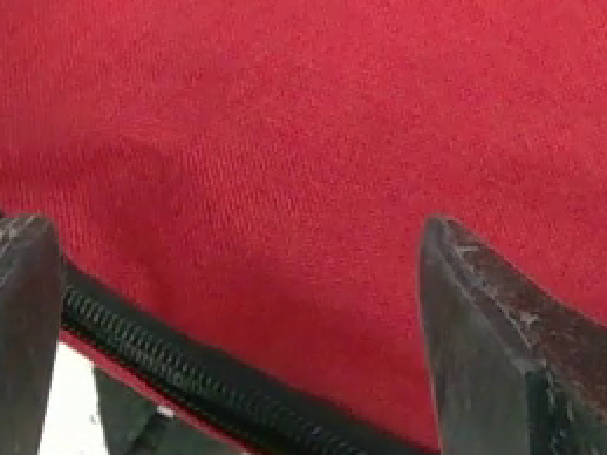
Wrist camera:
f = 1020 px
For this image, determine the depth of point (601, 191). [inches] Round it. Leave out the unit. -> 10
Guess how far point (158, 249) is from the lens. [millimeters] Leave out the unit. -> 239
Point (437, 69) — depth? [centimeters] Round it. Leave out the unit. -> 26
